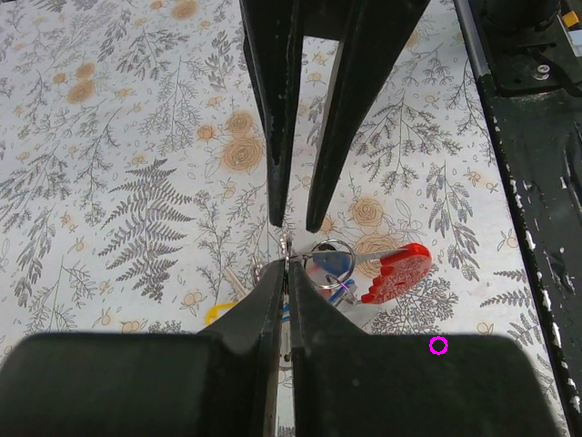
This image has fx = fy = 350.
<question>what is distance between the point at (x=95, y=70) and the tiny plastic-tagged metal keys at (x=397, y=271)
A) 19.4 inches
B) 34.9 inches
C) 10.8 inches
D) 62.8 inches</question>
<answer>A) 19.4 inches</answer>
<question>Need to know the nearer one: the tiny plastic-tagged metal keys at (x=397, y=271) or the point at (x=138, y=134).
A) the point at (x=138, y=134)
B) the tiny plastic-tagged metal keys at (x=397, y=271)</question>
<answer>B) the tiny plastic-tagged metal keys at (x=397, y=271)</answer>
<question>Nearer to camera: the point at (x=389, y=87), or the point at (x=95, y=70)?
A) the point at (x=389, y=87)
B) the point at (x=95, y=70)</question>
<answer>A) the point at (x=389, y=87)</answer>
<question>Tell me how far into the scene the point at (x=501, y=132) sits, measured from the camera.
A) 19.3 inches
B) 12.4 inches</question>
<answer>B) 12.4 inches</answer>
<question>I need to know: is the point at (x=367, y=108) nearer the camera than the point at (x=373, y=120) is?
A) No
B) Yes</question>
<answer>B) Yes</answer>
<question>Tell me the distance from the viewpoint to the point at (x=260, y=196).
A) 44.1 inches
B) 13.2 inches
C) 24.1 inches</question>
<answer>B) 13.2 inches</answer>
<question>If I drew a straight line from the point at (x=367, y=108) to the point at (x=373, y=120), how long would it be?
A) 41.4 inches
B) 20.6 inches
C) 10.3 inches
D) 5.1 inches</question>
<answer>C) 10.3 inches</answer>
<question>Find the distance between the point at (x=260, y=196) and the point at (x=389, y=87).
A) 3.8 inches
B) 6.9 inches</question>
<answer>B) 6.9 inches</answer>
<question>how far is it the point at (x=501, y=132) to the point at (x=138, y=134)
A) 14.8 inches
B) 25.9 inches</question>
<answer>A) 14.8 inches</answer>
